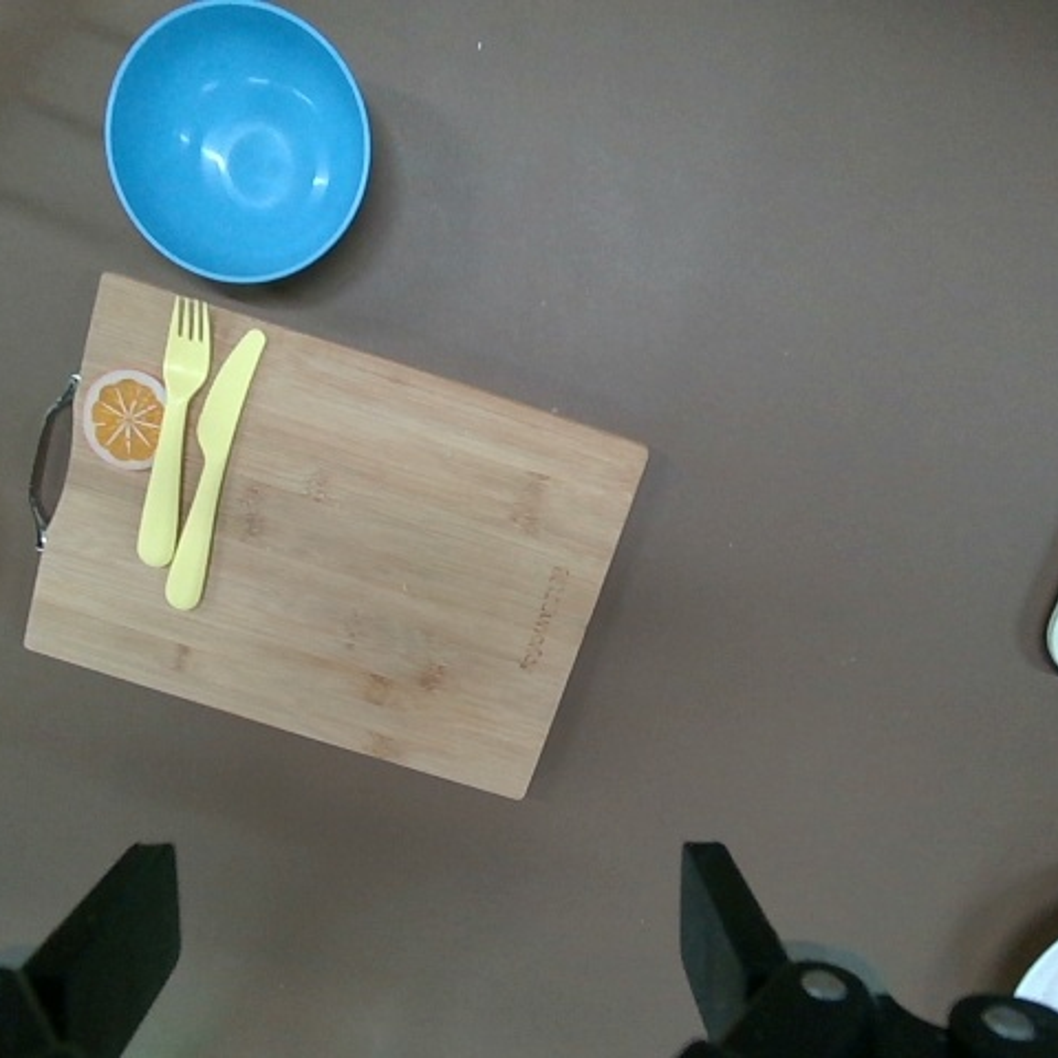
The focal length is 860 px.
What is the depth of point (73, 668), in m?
0.547
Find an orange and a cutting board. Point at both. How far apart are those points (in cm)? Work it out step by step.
Orange: pixel (122, 397), depth ~ 49.5 cm
Cutting board: pixel (417, 534), depth ~ 51.0 cm
Offset across the image ~ 18.8 cm
Depth offset = 51.0 - 49.5 = 1.5 cm
Total distance = sqrt(offset across the image**2 + depth offset**2) = sqrt(18.8**2 + 1.5**2) = 18.9 cm
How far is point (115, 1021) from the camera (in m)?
0.126
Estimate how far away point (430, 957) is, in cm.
58.7
